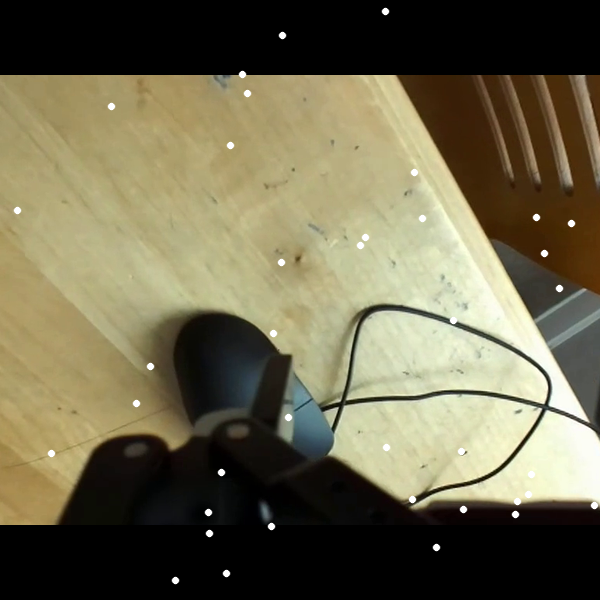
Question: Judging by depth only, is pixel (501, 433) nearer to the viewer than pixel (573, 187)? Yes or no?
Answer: yes

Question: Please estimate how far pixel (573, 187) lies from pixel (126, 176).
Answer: roughly 13.8 inches

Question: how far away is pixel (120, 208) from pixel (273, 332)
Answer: roughly 3.9 inches

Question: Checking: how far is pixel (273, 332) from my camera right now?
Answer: roughly 12.1 inches

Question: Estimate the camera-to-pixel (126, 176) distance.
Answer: roughly 10.6 inches

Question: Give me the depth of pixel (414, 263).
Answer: roughly 11.8 inches

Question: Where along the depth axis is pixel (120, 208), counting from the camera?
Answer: roughly 10.8 inches

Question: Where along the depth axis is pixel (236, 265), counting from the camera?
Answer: roughly 11.4 inches

